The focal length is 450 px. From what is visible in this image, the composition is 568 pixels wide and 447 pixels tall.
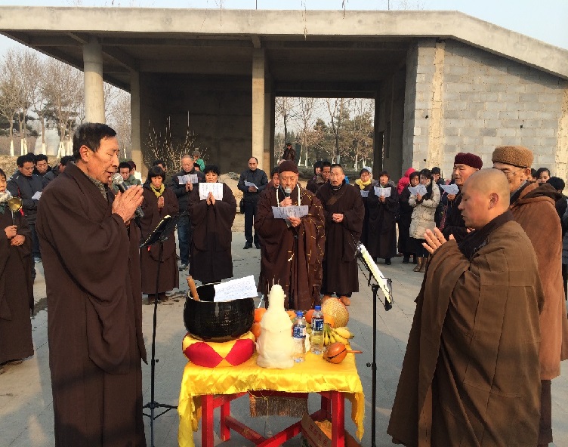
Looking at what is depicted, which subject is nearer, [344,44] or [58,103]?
[344,44]

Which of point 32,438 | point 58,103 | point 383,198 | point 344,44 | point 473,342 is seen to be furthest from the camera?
point 58,103

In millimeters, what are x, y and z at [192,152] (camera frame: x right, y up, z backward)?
(-5024, 3940, -24859)

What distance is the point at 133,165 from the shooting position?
8812 mm

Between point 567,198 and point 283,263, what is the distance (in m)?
4.33

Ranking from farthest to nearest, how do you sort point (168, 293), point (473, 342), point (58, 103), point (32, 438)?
1. point (58, 103)
2. point (168, 293)
3. point (32, 438)
4. point (473, 342)

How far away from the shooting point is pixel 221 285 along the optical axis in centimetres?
302

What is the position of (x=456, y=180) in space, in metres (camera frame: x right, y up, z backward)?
(1.91, 0.47, -4.99)

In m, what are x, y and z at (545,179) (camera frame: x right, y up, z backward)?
(5.18, 0.87, -8.91)

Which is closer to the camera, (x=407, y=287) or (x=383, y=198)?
(x=407, y=287)

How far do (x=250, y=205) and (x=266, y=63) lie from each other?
964 cm

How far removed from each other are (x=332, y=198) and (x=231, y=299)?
436 centimetres

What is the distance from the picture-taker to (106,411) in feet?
8.73

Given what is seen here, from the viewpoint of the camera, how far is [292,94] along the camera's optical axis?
84.6ft

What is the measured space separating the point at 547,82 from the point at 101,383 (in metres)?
14.8

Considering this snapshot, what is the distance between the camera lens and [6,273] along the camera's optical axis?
4.54 m

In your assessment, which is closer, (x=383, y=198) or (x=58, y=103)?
(x=383, y=198)

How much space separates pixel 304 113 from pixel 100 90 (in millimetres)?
25014

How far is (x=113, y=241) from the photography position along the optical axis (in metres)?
2.55

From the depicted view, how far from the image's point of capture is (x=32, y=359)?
15.6 ft

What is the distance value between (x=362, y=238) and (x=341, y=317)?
266 inches

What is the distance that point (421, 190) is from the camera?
29.6ft

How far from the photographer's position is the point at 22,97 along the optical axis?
1473 inches
